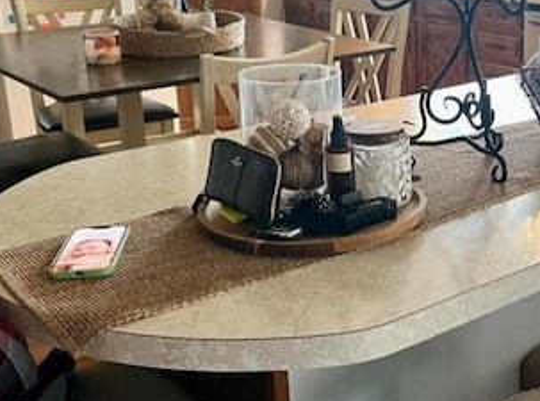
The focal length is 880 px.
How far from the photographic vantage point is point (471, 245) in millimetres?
1169

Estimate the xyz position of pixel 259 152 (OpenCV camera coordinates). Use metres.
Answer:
(-0.01, -0.07, 1.22)

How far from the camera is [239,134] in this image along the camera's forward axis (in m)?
1.58

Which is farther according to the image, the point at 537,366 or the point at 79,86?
the point at 79,86

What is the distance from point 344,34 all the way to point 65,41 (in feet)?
3.67

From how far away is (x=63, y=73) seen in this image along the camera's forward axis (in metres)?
2.65

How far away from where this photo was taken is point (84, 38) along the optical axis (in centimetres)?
282

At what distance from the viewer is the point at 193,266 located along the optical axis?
1156 mm

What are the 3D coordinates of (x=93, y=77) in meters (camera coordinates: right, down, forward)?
(-0.50, -0.35, 2.58)

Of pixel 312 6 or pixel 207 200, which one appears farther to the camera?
pixel 312 6

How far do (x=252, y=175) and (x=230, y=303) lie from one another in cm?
22

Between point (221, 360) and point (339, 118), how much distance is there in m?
0.39

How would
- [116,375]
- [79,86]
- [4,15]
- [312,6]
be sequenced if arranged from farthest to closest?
[312,6], [4,15], [79,86], [116,375]

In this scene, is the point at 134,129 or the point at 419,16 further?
the point at 419,16

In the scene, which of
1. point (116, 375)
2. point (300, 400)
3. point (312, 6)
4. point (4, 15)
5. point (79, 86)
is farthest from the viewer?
point (312, 6)

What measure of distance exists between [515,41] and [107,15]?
1.81 metres

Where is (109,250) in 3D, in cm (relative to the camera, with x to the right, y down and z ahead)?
(-21, 6, 120)

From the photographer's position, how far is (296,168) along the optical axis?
1243 mm

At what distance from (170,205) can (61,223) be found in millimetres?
159

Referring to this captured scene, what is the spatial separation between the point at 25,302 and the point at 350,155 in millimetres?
449

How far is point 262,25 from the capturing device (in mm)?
3386

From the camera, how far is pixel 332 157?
3.95 feet

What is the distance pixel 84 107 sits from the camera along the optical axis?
334 centimetres
